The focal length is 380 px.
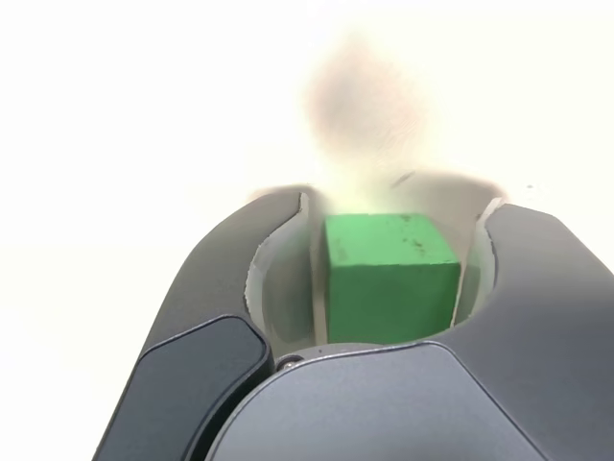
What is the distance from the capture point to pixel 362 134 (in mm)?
133

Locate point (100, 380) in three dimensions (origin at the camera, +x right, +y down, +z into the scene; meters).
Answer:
(-0.100, 0.074, 0.182)

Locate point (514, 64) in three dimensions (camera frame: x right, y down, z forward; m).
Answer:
(0.070, -0.055, 0.122)

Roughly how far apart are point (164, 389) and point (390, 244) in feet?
0.265

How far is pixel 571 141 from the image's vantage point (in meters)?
0.132

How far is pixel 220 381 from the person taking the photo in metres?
0.063

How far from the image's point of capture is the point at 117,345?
0.173m

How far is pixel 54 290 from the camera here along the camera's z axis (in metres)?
0.161

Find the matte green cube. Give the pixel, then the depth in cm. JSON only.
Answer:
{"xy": [388, 273], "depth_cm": 11.1}

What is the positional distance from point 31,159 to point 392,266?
135 mm

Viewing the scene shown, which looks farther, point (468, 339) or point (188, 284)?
point (188, 284)

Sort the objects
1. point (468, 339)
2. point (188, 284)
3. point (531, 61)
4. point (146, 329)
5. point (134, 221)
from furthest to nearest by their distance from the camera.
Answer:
point (146, 329)
point (134, 221)
point (531, 61)
point (188, 284)
point (468, 339)

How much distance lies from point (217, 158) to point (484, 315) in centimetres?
10.4

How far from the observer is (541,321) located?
0.063 meters

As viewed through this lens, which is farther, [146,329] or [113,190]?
[146,329]

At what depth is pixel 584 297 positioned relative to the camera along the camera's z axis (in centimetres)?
6.7

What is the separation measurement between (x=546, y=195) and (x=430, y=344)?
4.39 inches

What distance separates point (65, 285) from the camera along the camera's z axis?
16.0cm
